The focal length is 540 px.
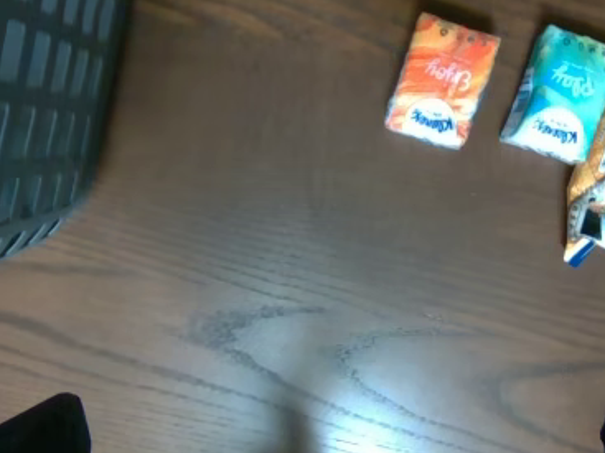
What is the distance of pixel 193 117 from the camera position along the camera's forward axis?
1.256 feet

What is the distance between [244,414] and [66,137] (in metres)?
0.229

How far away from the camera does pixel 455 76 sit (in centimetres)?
32.8

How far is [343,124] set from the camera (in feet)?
1.214

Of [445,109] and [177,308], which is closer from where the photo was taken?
[445,109]

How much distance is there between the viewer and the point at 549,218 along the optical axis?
35.9 cm

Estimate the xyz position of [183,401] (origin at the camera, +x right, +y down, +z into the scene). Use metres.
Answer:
(-0.089, 0.132, 0.407)

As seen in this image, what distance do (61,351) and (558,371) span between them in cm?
36.8

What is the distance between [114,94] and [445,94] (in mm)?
229

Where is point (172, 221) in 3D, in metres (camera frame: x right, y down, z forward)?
(-0.093, -0.003, 0.393)

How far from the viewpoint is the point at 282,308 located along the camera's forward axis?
390 millimetres

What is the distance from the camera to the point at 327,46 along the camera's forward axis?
1.201ft

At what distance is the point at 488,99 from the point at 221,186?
194mm

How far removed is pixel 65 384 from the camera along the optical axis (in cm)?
41.8

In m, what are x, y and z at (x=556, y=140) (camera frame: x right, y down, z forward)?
(0.159, -0.054, 0.324)

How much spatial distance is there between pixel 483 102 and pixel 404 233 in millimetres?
104

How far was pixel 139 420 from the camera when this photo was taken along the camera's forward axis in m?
0.414

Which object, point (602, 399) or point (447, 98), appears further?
point (602, 399)

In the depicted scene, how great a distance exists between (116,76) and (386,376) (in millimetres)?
287

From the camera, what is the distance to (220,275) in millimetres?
393

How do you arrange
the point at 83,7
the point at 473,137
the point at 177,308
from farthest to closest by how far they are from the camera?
the point at 177,308, the point at 473,137, the point at 83,7

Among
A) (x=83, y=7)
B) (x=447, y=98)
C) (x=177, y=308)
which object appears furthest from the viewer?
(x=177, y=308)
